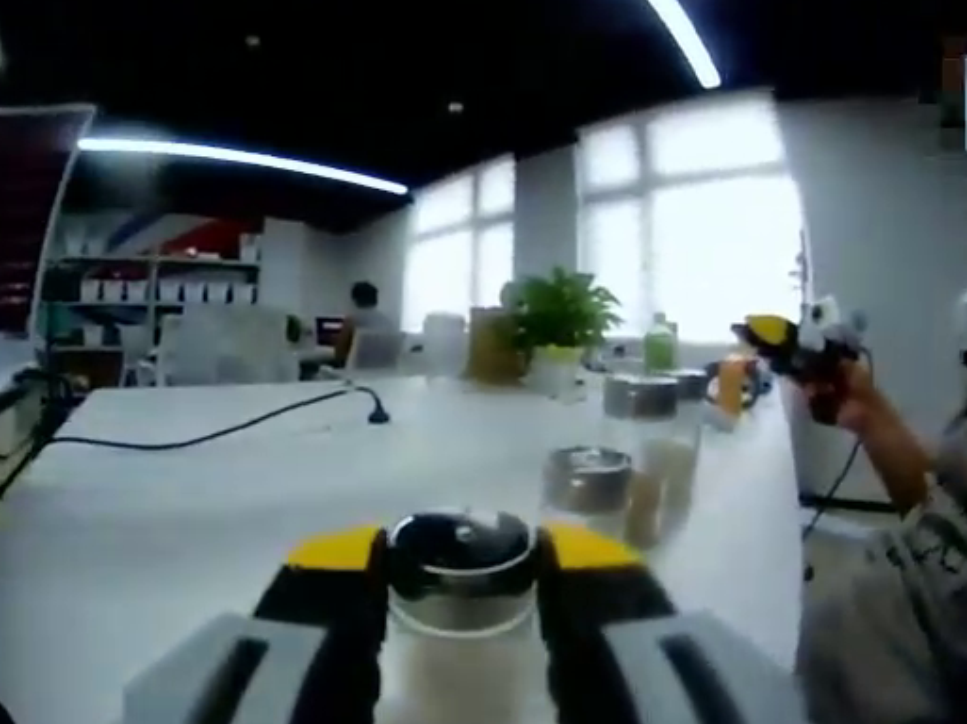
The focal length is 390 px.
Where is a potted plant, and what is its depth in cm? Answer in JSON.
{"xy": [564, 313], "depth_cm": 107.6}
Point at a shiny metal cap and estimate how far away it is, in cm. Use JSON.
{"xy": [645, 398], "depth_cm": 23.7}
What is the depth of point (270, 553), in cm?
21.6
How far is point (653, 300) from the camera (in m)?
2.481
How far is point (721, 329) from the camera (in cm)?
210.6
